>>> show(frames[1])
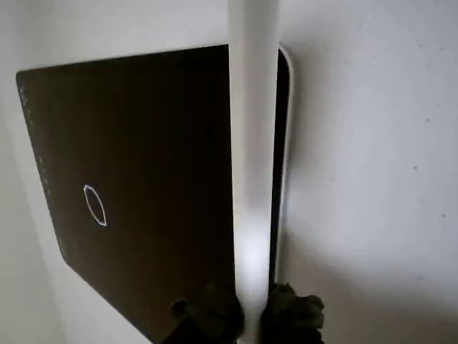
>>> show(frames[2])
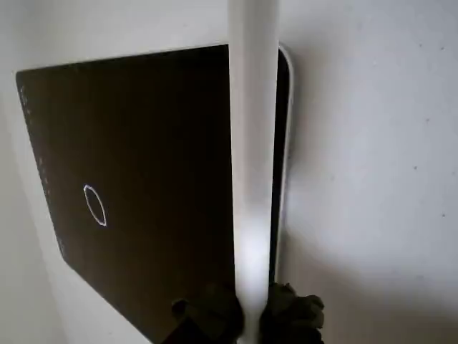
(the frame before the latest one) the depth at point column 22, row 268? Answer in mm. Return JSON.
{"result_mm": 390}
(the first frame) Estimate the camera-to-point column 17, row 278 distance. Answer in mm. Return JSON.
{"result_mm": 389}
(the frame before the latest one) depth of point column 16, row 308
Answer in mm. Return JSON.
{"result_mm": 397}
